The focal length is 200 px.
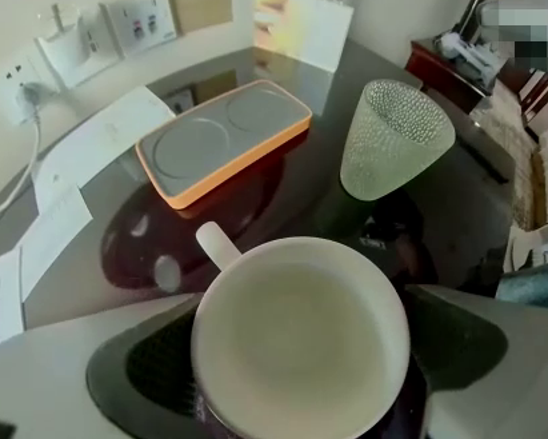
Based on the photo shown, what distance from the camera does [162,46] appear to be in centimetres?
23.0

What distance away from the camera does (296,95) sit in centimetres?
25.1

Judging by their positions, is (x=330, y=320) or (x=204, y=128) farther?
(x=204, y=128)

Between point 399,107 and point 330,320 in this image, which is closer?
point 330,320

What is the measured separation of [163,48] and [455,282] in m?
0.50

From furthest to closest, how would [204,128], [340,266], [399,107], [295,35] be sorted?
[295,35] → [204,128] → [399,107] → [340,266]

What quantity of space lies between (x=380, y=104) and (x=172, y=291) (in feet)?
0.77

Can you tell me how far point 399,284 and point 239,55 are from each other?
425 mm

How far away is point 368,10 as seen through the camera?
1.198 ft

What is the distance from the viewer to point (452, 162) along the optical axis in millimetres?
214

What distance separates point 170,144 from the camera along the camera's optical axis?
190 millimetres

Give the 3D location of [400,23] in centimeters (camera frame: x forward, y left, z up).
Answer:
(47.7, -48.4, 78.0)

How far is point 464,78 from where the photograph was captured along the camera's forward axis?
543 mm

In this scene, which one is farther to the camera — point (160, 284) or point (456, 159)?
point (456, 159)

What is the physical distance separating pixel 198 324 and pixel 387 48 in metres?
1.03

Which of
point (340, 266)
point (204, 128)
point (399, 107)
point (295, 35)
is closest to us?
point (340, 266)

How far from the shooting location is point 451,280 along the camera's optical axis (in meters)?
0.16

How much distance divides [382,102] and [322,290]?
0.16 meters

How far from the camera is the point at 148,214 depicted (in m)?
0.18

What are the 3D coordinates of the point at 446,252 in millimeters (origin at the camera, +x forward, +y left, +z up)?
(168, -178, -41)

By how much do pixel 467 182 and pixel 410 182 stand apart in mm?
109

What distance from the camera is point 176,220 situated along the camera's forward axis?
0.588 feet

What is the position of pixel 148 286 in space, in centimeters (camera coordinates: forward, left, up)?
(15.8, 10.5, -5.7)
